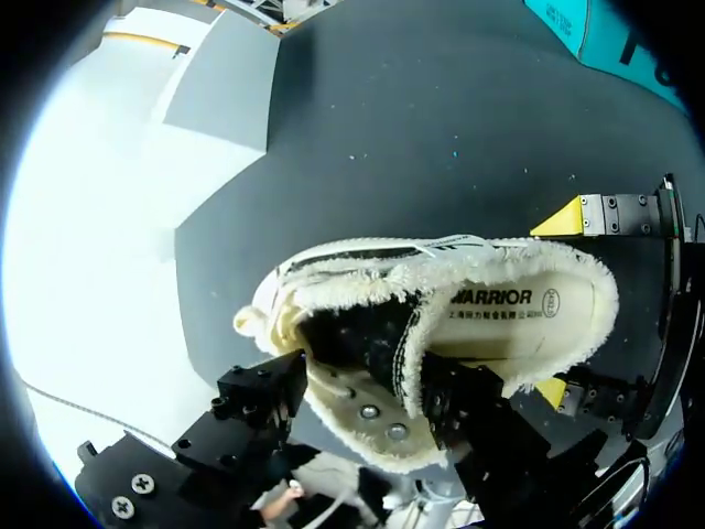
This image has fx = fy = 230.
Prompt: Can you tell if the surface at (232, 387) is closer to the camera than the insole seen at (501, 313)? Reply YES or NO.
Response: YES

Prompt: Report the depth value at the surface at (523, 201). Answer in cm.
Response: 12.5

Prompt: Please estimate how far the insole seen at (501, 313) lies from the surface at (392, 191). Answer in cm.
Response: 11.9

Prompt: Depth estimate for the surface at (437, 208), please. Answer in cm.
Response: 15.7

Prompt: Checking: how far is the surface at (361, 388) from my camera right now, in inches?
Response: 4.5

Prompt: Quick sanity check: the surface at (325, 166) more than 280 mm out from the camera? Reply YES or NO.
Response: NO

